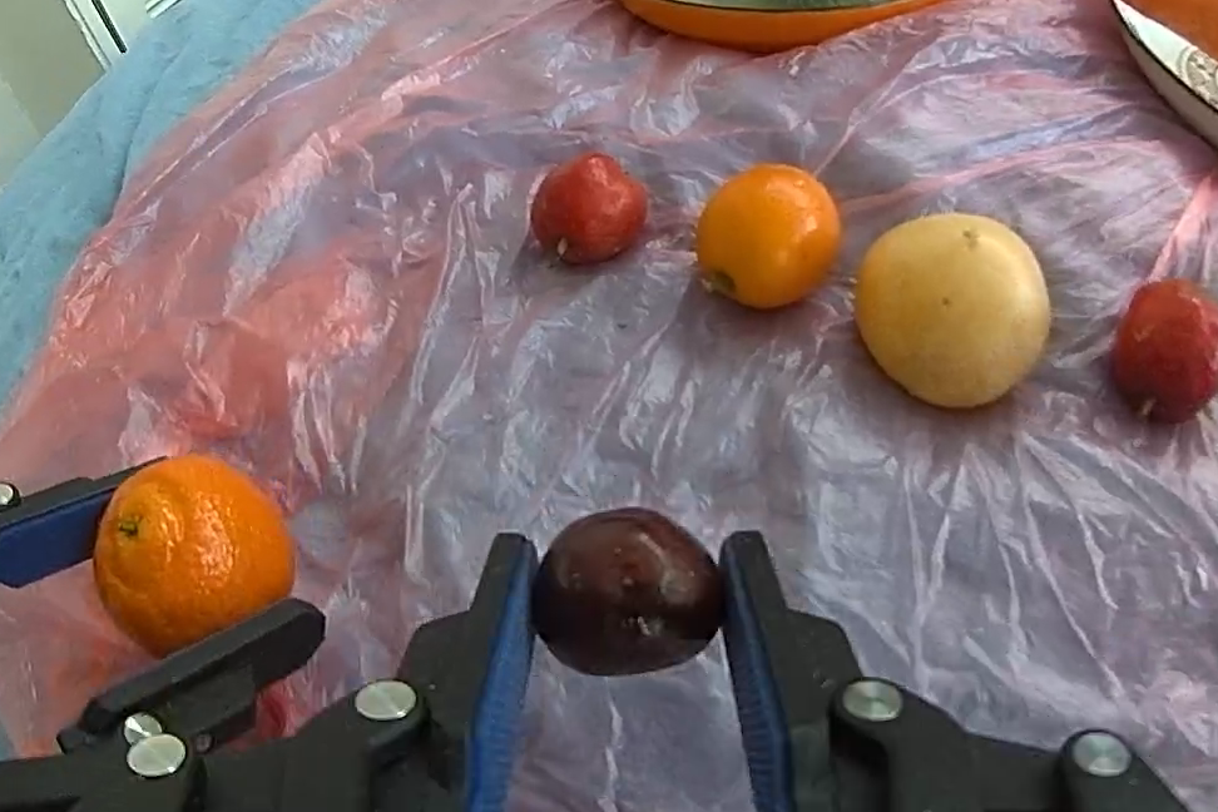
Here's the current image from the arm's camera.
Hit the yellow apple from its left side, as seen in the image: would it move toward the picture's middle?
No.
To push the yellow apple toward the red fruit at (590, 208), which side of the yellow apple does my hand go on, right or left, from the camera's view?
Right.
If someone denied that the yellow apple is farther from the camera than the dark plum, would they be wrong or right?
Wrong.
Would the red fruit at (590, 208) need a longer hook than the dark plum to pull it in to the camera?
Yes.
